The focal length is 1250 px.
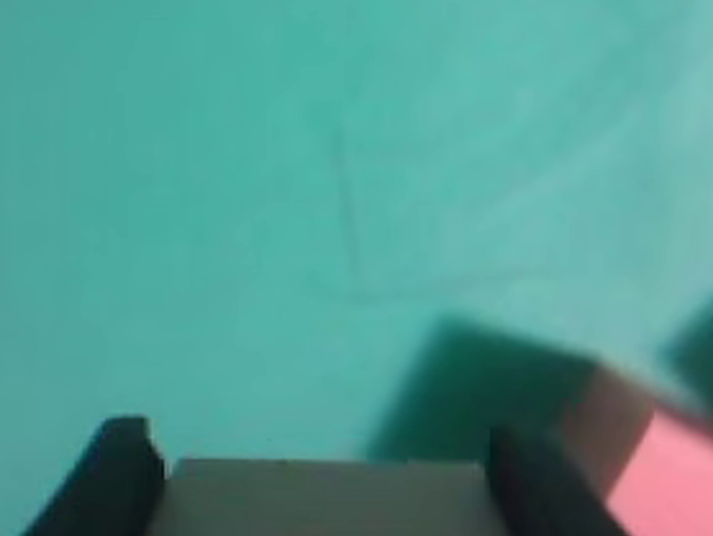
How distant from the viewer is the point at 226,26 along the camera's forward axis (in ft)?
0.650

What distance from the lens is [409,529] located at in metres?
0.104

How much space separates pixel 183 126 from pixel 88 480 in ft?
0.344

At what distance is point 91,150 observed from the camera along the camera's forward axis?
0.201 meters

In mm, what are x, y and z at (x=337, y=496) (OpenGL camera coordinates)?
(-2, -20, -112)

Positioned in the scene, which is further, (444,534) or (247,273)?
(247,273)

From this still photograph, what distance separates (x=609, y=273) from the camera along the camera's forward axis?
0.209 metres

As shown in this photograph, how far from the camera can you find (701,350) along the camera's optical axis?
8.35 inches

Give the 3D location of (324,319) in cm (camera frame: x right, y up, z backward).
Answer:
(-0.5, -0.8, -20.8)

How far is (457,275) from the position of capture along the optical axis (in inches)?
8.18

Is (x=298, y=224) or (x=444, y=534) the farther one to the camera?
(x=298, y=224)

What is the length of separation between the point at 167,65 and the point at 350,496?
106mm

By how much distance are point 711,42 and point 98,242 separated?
0.342 ft

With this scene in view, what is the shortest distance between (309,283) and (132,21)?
0.051 meters

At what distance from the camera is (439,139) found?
0.666ft

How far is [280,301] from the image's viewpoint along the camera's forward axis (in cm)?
20.7

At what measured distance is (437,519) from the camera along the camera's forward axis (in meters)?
0.106

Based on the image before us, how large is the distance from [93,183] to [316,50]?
0.042m

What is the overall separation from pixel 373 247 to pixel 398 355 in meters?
0.019

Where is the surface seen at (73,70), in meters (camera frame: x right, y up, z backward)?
(-0.045, 0.032, -0.199)

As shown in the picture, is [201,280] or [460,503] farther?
[201,280]
